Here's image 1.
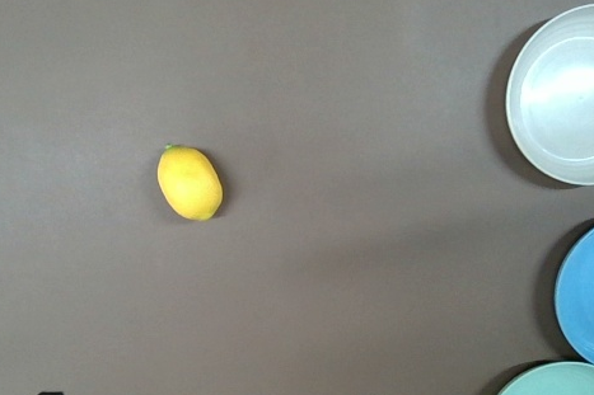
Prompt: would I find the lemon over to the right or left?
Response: left

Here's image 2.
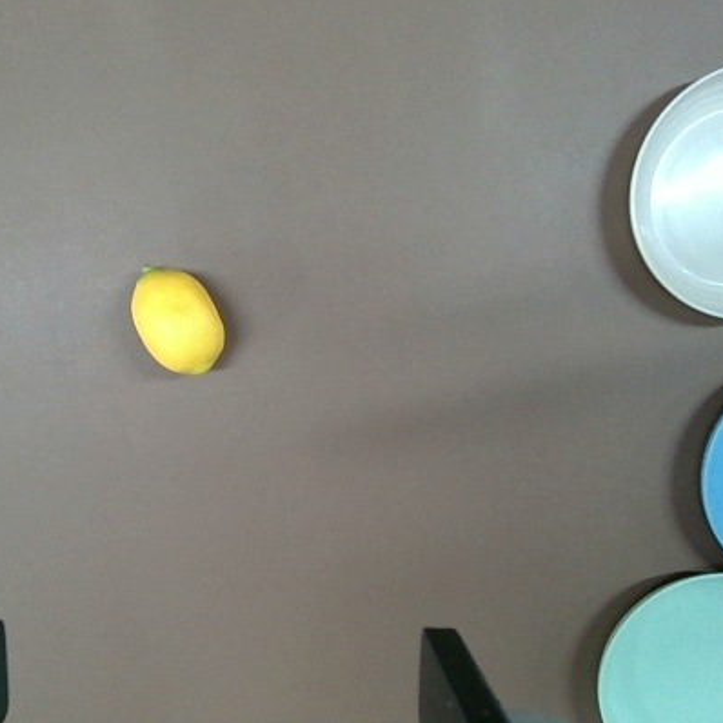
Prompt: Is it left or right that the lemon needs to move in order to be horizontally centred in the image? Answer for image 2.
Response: right

